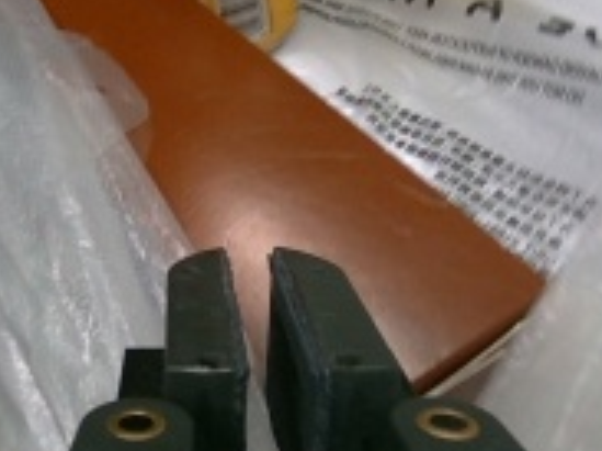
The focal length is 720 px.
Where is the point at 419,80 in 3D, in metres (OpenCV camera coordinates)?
(0.035, -0.045, 0.233)

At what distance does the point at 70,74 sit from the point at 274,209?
0.060m

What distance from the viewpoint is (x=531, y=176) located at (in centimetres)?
20.6

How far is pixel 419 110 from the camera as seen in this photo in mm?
225

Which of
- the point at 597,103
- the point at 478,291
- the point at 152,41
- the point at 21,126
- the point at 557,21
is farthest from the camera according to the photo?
the point at 557,21

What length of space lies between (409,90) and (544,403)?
0.366 ft

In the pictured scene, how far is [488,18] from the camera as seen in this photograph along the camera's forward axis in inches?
9.83

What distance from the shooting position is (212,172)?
0.494 ft

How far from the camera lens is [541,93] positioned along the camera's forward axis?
22.3 centimetres

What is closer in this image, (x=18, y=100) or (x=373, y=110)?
(x=18, y=100)

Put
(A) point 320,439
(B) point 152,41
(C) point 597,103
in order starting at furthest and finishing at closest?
(C) point 597,103
(B) point 152,41
(A) point 320,439

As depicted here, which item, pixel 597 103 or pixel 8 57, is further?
pixel 597 103

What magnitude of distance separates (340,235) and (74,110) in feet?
0.215

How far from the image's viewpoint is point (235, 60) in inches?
6.71

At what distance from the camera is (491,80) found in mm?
230

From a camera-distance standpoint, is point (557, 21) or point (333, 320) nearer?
point (333, 320)

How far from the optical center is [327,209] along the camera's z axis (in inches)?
5.34

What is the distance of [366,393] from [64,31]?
0.447ft

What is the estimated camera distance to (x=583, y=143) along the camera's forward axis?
21.1 cm

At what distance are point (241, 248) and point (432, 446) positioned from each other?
72 mm

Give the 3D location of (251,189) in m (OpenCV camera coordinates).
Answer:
(-0.010, -0.007, 0.145)

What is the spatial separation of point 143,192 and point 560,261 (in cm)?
10.6

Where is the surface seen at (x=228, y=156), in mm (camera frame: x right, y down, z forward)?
(-16, -15, 153)
